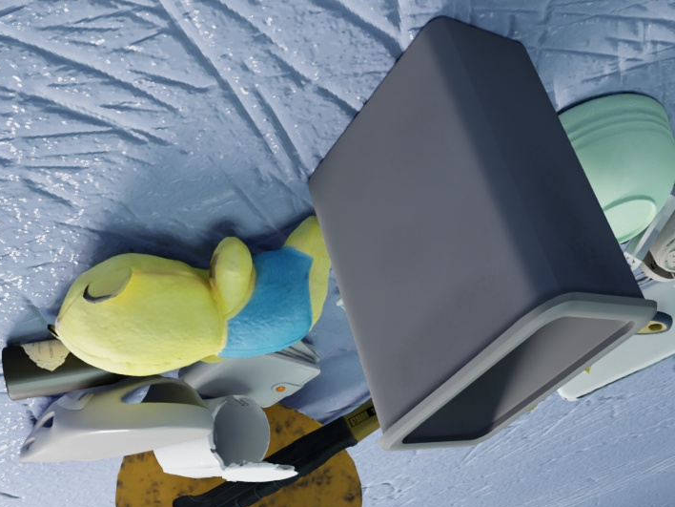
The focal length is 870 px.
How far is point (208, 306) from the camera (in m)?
0.654
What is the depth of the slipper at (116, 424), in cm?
81.9
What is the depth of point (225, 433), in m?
0.797
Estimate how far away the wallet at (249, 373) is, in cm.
86.0
